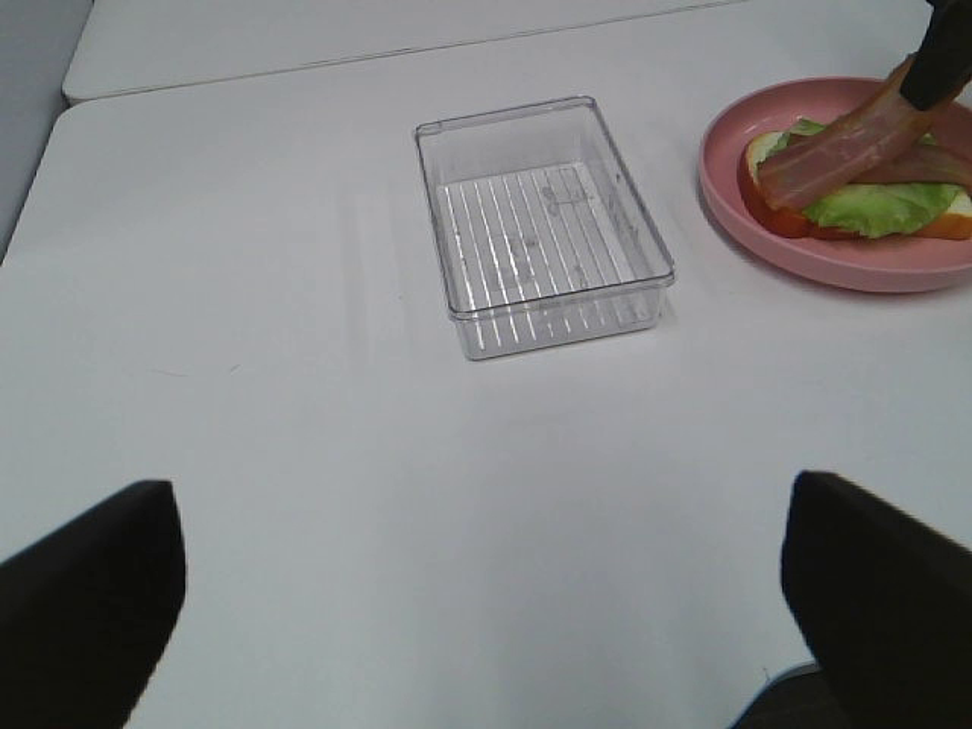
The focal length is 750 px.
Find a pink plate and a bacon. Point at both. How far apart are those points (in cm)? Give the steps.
Pink plate: at (889, 265), depth ~ 47.5 cm
Bacon: at (875, 132), depth ~ 48.0 cm
Difference across the image ~ 8.5 cm
Depth difference = 48.0 - 47.5 = 0.5 cm
Distance = sqrt(difference across the image**2 + depth difference**2) = sqrt(8.5**2 + 0.5**2) = 8.5 cm
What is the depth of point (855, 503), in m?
0.104
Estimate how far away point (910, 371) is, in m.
0.431
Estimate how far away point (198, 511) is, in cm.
40.7
